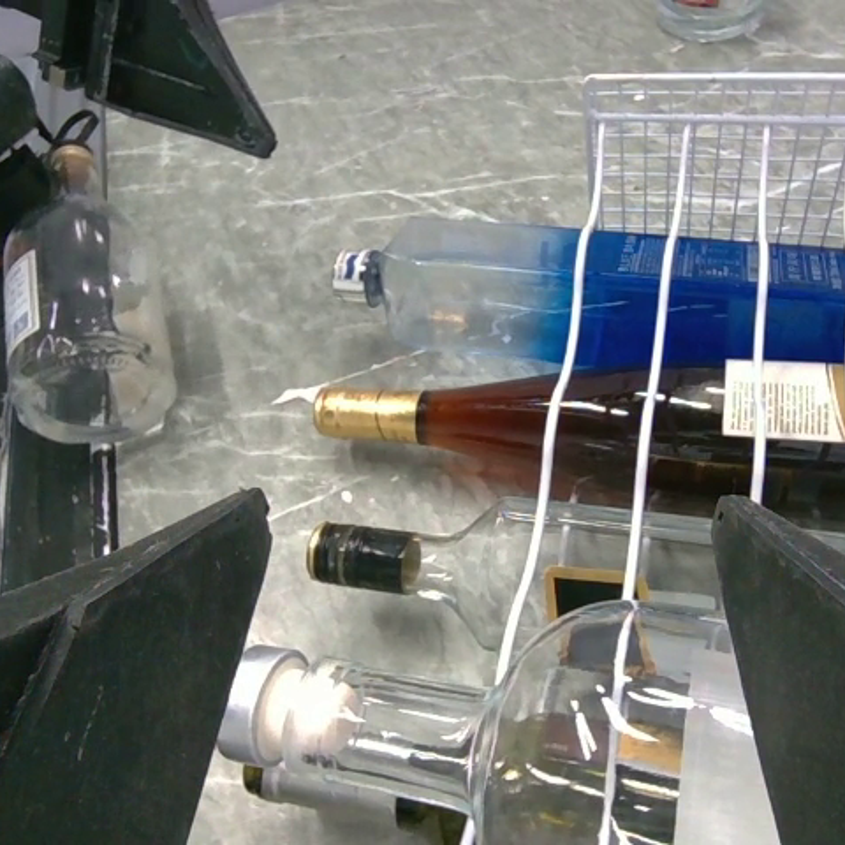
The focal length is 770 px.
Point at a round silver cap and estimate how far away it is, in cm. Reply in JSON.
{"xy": [266, 659], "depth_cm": 21.3}
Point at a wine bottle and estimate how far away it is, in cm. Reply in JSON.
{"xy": [477, 421], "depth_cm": 39.6}
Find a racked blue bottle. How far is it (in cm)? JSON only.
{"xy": [467, 280], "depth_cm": 43.9}
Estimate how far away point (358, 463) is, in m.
0.447
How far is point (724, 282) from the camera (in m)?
0.386
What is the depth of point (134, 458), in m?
0.470
